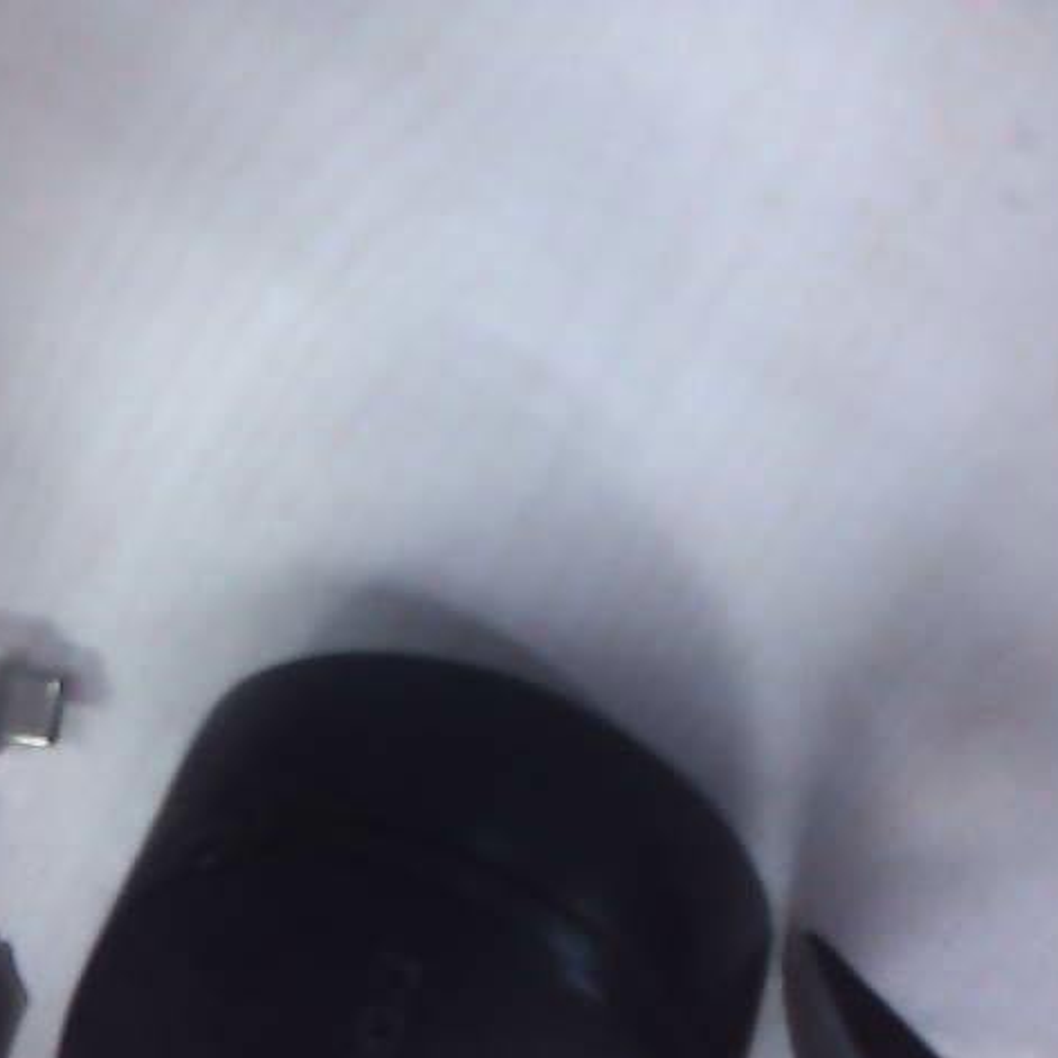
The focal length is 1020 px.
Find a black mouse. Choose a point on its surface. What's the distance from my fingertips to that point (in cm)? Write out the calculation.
Where the fingertips would meet: pixel (395, 950), depth ≈ 9.5 cm
Black mouse: pixel (421, 886), depth ≈ 7.9 cm
Forward = object depth - fingertip depth = 7.9 - 9.5 = -1.6 cm
Right of the fingertips ≈ 0.4 cm
Down from the fingertips ≈ -1.1 cm
Straight-line distance = √(forward² + right² + down²) = √((-1.6)² + 0.4² + (-1.1)²) = 2.0 cm
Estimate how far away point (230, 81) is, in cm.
9.7
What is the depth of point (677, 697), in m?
0.101
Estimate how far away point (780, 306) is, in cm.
9.1
